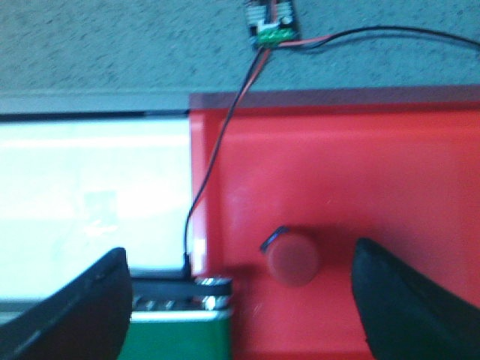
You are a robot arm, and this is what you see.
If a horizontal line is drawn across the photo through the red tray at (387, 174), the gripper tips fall below it.
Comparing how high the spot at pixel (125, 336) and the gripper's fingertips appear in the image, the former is lower.
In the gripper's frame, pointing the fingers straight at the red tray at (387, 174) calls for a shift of 129 millimeters right and 48 millimeters down.
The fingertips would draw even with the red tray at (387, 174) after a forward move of 213 millimeters.
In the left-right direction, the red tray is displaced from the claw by 129 millimeters right.
